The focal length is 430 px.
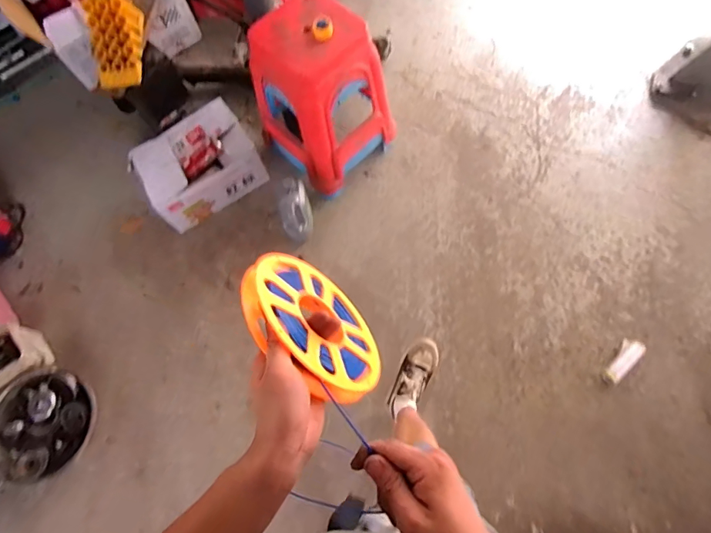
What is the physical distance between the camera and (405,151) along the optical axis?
1762 millimetres

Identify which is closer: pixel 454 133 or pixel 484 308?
pixel 484 308

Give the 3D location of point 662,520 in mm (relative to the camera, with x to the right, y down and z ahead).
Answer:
(952, 788, 1331)

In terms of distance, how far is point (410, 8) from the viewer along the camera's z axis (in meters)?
2.04

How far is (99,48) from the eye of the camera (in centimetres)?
136.6

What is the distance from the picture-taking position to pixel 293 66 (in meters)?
1.25

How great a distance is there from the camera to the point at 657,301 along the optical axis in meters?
1.60

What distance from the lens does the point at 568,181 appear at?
5.620 ft

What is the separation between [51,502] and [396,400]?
117.6 cm

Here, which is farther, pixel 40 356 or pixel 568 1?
pixel 568 1

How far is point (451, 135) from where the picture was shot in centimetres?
178.3

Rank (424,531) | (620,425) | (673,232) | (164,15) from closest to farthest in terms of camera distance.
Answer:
(424,531) < (620,425) < (673,232) < (164,15)

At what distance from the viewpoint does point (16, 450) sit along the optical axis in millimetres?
1387

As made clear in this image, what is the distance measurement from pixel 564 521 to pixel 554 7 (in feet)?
7.29

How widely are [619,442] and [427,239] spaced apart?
93.7 centimetres

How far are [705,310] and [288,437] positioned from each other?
1723 millimetres

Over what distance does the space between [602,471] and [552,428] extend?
19.2 cm

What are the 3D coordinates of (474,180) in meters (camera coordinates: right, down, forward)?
(0.476, -0.342, 1.713)

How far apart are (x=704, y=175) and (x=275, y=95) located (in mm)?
1711

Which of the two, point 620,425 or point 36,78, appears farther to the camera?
point 36,78

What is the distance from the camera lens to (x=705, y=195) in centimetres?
169.3

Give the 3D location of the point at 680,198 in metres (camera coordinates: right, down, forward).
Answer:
(1.278, -0.268, 1.685)

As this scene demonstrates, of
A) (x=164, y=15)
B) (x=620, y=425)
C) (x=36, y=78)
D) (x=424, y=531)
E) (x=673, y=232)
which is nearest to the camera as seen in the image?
(x=424, y=531)
